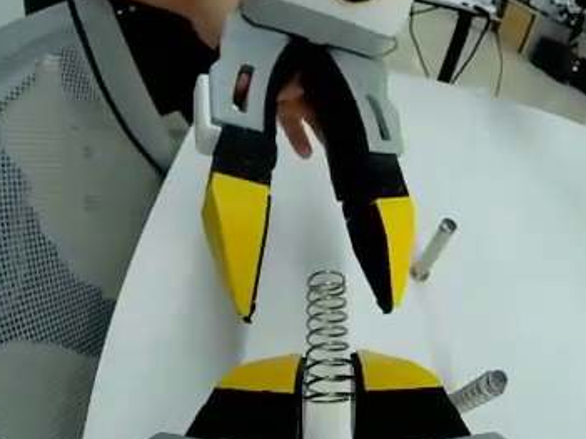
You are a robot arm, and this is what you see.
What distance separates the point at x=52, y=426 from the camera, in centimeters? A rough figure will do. 16 centimeters.
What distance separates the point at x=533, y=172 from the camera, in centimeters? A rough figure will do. 39 centimeters.
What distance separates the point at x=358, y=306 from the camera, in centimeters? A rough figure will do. 24 centimeters.
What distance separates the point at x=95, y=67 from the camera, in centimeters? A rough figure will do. 23 centimeters.
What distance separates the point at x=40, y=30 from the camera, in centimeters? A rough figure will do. 18 centimeters.
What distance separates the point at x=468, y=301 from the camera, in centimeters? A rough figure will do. 25 centimeters.
